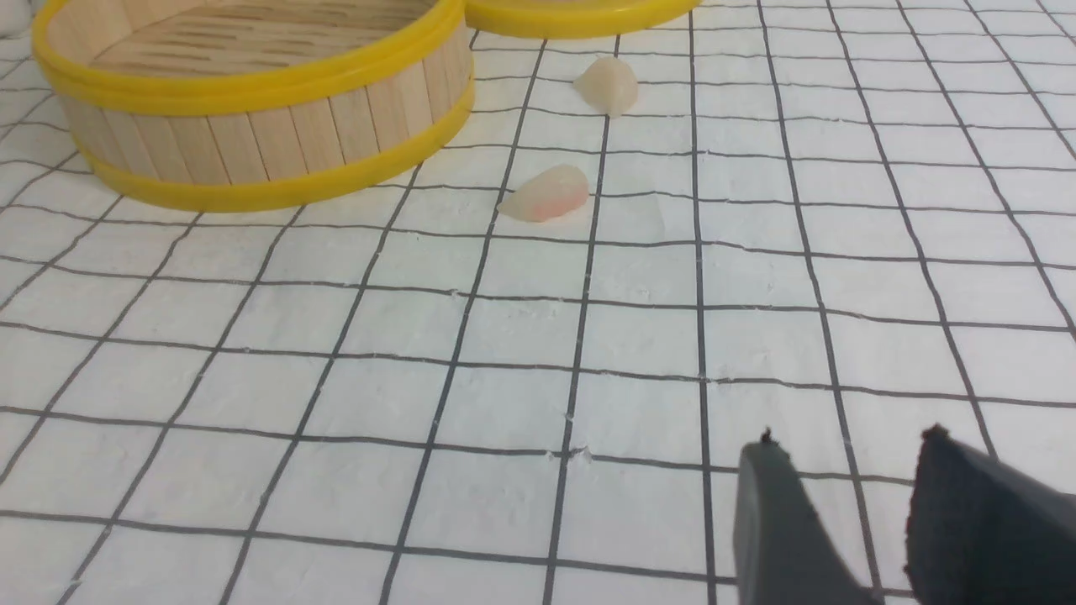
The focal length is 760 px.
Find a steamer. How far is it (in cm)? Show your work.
Location: (251, 143)
Edge pixels: (60, 105), (472, 105)
Apparent span = 472 - 60 = 412 px
Physical span ≈ 20.6 cm
Depth = focal length · physical span / apparent span = 760 · 20.6 / 412 = 38.0 cm
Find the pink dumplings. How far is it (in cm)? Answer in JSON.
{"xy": [545, 194], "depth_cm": 37.5}
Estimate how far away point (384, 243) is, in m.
0.355
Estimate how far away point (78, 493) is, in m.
0.265
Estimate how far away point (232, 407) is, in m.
0.289
